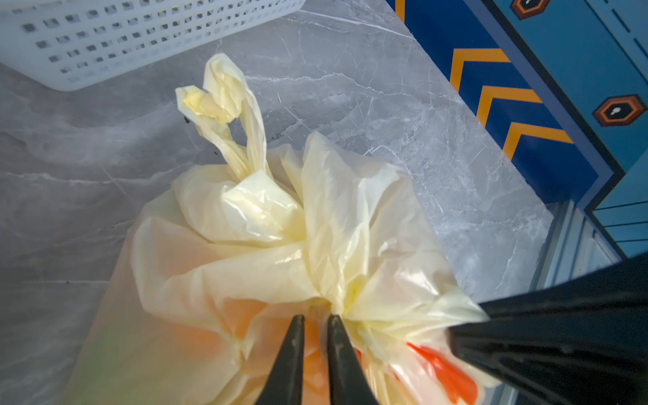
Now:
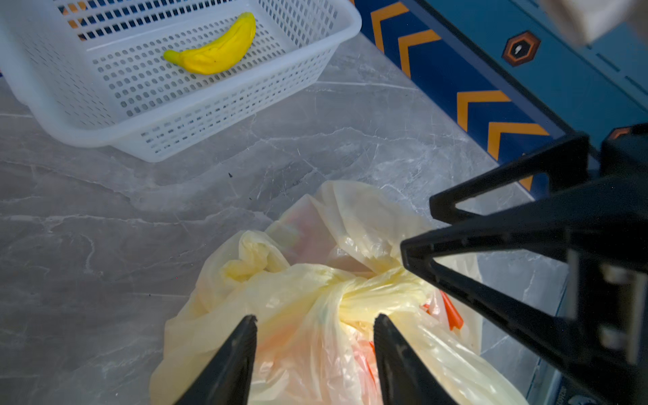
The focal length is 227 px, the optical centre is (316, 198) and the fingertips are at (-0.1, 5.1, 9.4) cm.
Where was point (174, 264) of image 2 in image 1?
[105, 238]
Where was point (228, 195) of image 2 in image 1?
[185, 146]
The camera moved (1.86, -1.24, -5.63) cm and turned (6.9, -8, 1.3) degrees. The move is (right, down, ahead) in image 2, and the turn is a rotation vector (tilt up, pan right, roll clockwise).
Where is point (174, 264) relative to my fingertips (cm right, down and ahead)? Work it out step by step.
Same point in image 1: (105, 238)
Lens distortion: small
With the camera's turn undone = (105, 238) rotated by (-6.9, 8, -1.3) degrees = (154, 265)
Parallax in x = 154 − 174 = -20 px
Pixels from centre = 154 − 316 = -162 px
Depth = (focal length × move right − pixels from centre × move ahead) / parallax = (227 × 1.86 − (-162) × (-5.63)) / (-20) = (422.22 − 912.06) / (-20) = -489.84 / (-20) = 24.5 cm
Right of the camera ≈ -15.3 cm
Down from the camera ≈ 6.6 cm
Offset = (right, down, depth) − fingertips = (-15.3, 6.6, 24.5) − (-0.1, 5.1, 9.4) = (-15.2, 1.5, 15.1) cm
Would the fingertips close on that exact spot? no
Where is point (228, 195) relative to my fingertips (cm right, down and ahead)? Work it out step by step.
Same point in image 1: (185, 146)
Lens distortion: small, but non-square pixels can throw off triangulation
Estimated depth ≈ 28.9 cm
Right of the camera = (x − centre x) × depth / focal length = (228 − 316) × 28.9 / 227 = -11.2 cm
Down from the camera = (y − centre y) × depth / focal length = (195 − 198) × 28.9 / 227 = -0.4 cm
Offset = (right, down, depth) − fingertips = (-11.2, -0.4, 28.9) − (-0.1, 5.1, 9.4) = (-11.1, -5.5, 19.5) cm
Would the fingertips close on that exact spot? no
